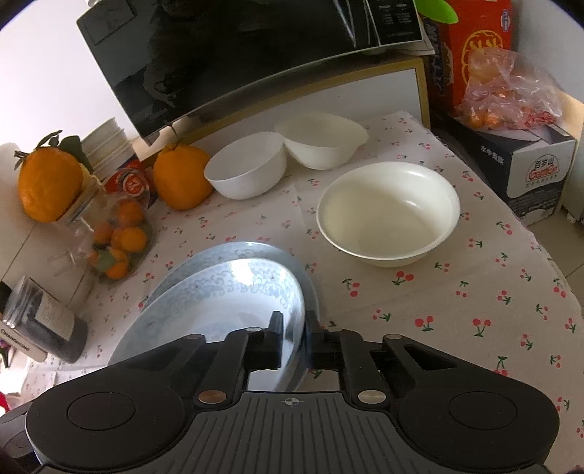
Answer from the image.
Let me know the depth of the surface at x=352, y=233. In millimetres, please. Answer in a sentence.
Judging by eye, the surface at x=352, y=233 is 243 mm from the camera.
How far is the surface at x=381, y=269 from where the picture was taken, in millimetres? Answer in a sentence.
From where the picture was taken, the surface at x=381, y=269 is about 215 mm away.
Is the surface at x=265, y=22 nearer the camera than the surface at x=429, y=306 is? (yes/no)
no
